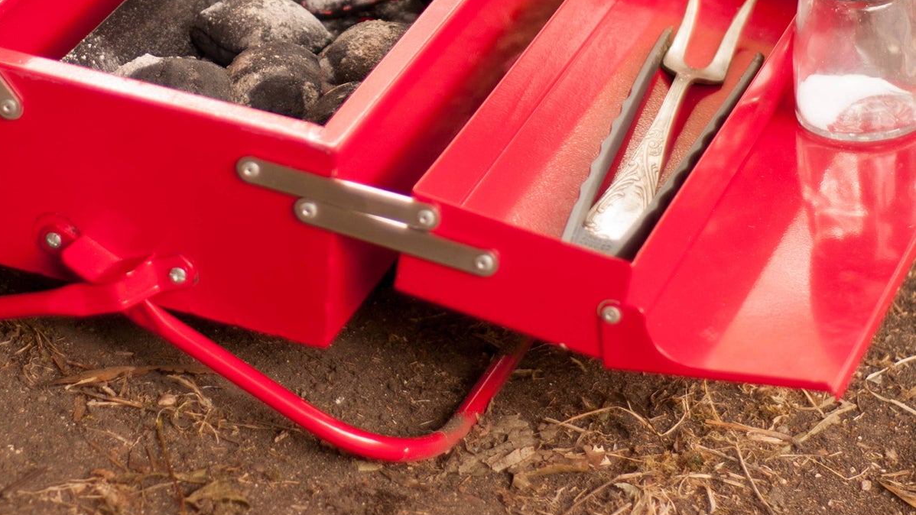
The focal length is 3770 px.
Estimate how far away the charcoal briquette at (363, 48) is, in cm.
188.0
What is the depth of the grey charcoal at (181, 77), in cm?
182.8
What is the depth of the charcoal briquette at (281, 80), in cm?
183.8
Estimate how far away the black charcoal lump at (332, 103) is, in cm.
180.3
